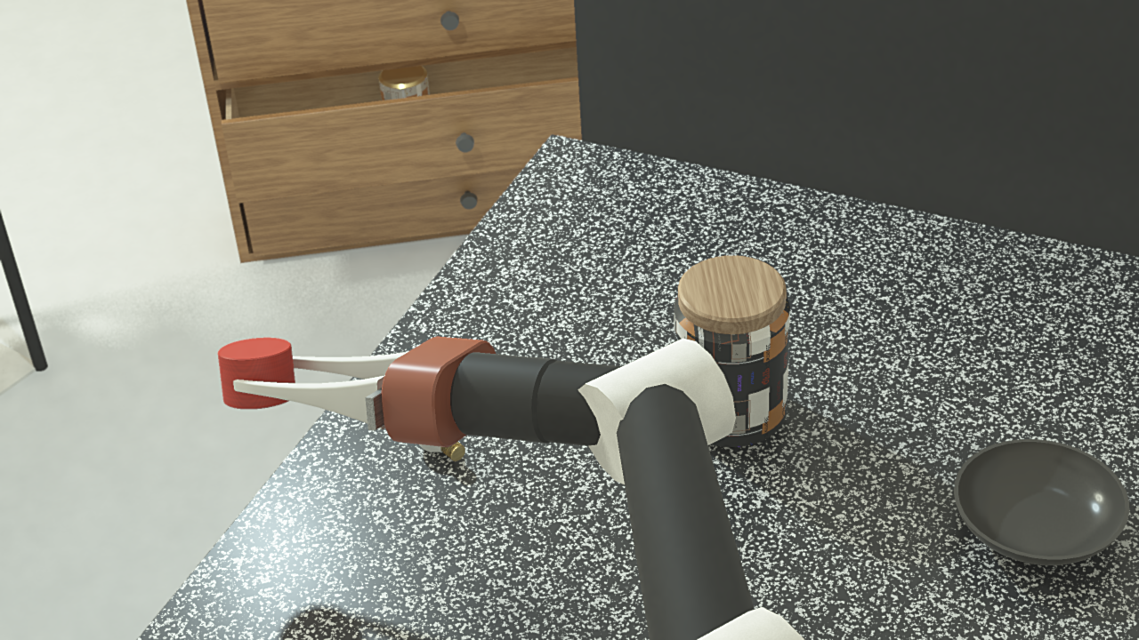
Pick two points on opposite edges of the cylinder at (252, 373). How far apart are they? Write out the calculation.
True span ≈ 4.9 cm
Edge pixels: (221, 377), (292, 369)
Apparent span = sqrt((292 - 221)^2 + (377 - 369)^2) = 71 px
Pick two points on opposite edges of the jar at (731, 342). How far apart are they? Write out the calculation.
True span ≈ 14.4 cm
Edge pixels: (731, 255), (731, 446)
Apparent span = 446 - 255 = 191 px
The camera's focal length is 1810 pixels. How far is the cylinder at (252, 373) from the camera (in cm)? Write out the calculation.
Distance = focal length * true span / apparent span = 1810 * 4.9 / 71 = 124.9 cm
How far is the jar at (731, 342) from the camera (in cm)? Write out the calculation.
Distance = focal length * true span / apparent span = 1810 * 14.4 / 191 = 136.5 cm
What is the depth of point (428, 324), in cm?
150.2
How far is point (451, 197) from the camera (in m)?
2.844
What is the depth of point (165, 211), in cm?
300.2
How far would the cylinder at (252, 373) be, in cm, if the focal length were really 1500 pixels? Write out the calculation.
Distance = focal length * true span / apparent span = 1500 * 4.9 / 71 = 103.5 cm
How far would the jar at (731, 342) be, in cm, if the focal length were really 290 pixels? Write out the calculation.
Distance = focal length * true span / apparent span = 290 * 14.4 / 191 = 21.9 cm
